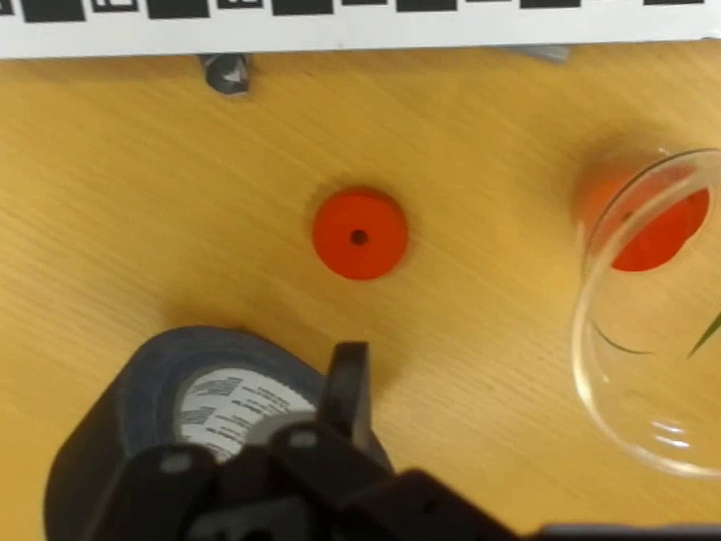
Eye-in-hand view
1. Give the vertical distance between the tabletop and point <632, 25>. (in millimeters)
21 millimetres.
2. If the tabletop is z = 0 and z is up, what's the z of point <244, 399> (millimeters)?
26 millimetres.
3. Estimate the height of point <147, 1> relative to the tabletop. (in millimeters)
20 millimetres.
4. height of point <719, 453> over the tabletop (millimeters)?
0 millimetres.
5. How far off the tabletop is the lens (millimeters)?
264 millimetres.
